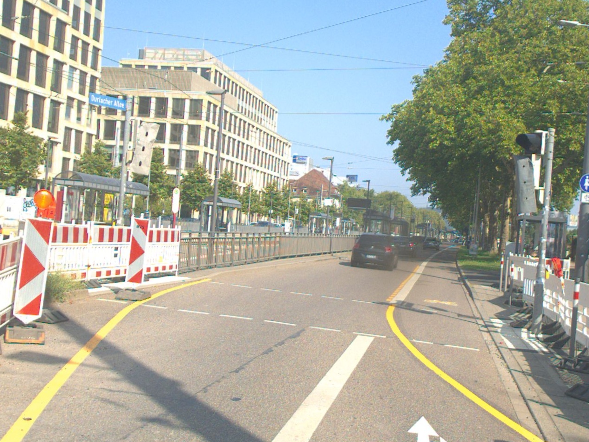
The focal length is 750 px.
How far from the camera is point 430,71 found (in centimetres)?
4453

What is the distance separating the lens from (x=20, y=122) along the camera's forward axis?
57323 millimetres

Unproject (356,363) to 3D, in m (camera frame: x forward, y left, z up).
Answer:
(7.84, -0.65, -1.41)

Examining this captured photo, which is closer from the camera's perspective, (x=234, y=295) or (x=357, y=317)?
(x=357, y=317)

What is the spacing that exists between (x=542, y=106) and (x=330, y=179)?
1286cm

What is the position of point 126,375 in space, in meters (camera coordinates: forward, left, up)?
(6.43, 1.43, -1.25)

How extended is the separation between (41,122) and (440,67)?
44120 millimetres

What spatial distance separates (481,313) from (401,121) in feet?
103

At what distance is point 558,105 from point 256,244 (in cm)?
2159

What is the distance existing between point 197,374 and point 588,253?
20.5m

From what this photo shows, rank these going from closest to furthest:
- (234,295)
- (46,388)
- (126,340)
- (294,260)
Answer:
(46,388) < (126,340) < (234,295) < (294,260)

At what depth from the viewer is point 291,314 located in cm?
1108

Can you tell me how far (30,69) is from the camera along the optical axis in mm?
69216

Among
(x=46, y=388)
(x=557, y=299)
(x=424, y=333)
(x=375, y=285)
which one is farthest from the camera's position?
(x=375, y=285)

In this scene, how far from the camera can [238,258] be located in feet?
72.6

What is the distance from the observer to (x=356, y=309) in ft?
41.6

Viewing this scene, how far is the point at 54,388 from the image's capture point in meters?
5.76

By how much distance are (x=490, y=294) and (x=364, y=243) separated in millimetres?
11345

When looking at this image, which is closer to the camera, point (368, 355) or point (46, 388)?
point (46, 388)

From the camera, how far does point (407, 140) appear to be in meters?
44.5

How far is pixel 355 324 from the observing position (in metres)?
10.8

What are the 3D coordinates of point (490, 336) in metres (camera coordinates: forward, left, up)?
(10.91, -2.86, -1.62)

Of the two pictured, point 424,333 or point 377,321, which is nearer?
point 424,333
